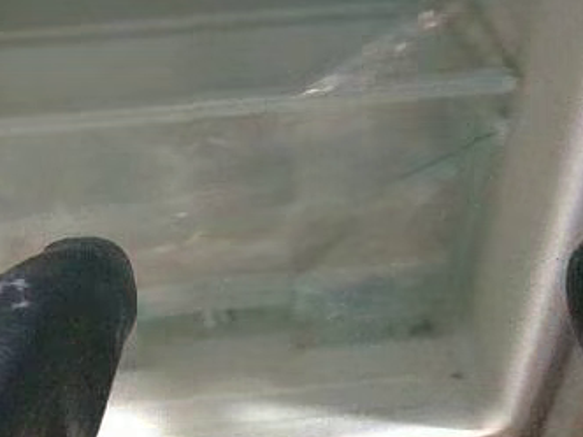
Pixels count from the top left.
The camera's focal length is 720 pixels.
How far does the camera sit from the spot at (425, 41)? ~36.6 cm
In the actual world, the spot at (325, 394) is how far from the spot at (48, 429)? ~44.8 cm
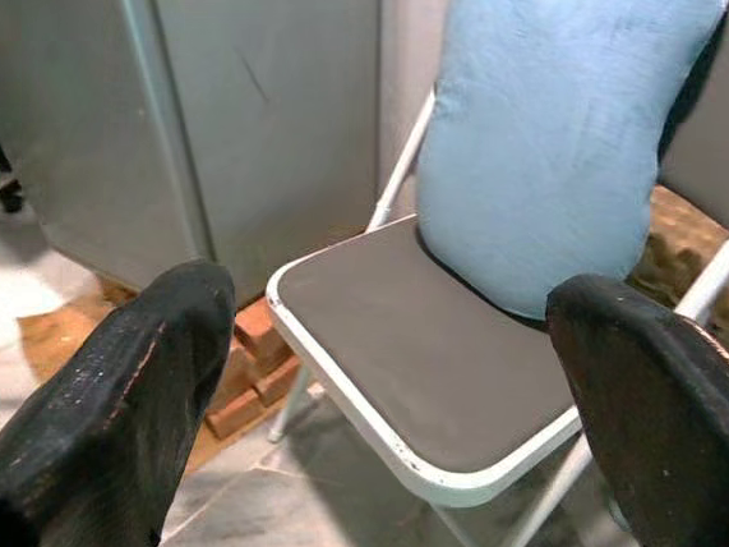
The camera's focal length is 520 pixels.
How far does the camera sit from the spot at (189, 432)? ~8.1 cm
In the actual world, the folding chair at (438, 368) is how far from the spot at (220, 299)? ~51.8 cm
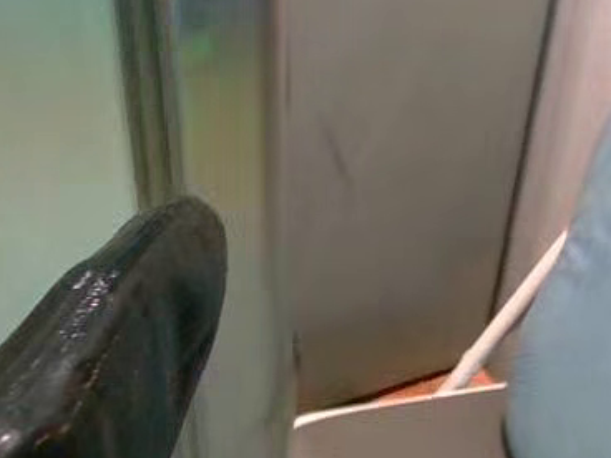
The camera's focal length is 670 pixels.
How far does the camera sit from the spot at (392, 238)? ~87.8 cm
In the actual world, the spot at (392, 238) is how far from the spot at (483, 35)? ~28.6 cm
